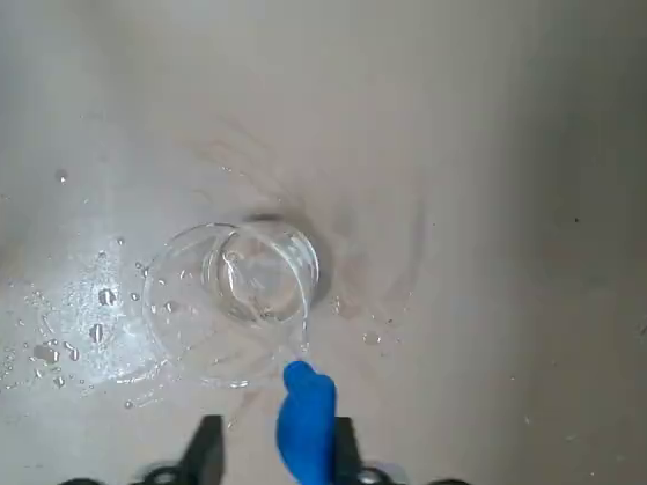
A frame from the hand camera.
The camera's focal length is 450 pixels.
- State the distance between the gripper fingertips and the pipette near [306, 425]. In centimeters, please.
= 2.3
